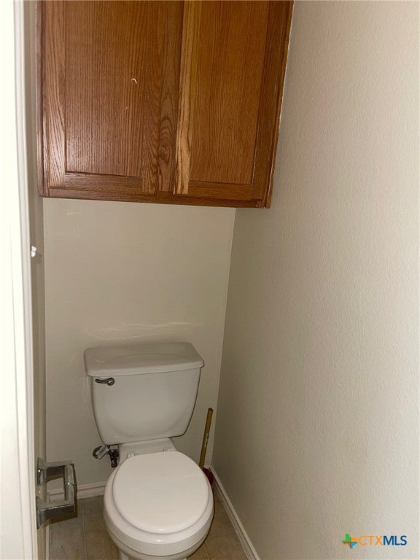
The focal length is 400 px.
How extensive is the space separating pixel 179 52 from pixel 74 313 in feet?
3.38

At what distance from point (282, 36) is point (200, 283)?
3.24 ft

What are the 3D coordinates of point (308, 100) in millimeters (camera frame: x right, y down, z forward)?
(301, -552, 1224)

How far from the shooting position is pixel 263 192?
4.71ft

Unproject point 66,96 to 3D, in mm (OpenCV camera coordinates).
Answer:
(-407, -520, 1130)

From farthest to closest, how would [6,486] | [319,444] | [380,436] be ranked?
[319,444] → [380,436] → [6,486]

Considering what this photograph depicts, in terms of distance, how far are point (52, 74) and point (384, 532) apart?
142cm

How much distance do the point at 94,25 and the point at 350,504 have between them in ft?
4.76

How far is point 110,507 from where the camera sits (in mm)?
1284

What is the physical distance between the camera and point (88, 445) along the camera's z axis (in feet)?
5.82

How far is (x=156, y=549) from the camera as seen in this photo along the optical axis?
119 cm

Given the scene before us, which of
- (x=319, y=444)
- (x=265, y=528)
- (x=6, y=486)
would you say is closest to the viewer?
(x=6, y=486)

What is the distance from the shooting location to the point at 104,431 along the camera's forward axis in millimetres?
1588

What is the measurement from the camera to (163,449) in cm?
162

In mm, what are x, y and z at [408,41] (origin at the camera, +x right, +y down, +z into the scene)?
(423, -507, 848)

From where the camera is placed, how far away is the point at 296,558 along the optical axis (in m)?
1.26

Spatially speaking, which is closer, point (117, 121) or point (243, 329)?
point (117, 121)

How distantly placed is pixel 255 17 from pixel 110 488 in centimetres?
161

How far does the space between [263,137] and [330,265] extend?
1.79ft

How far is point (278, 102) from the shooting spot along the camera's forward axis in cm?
136

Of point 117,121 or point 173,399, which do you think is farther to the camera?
point 173,399

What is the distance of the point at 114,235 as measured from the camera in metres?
1.61

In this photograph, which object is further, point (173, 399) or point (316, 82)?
point (173, 399)
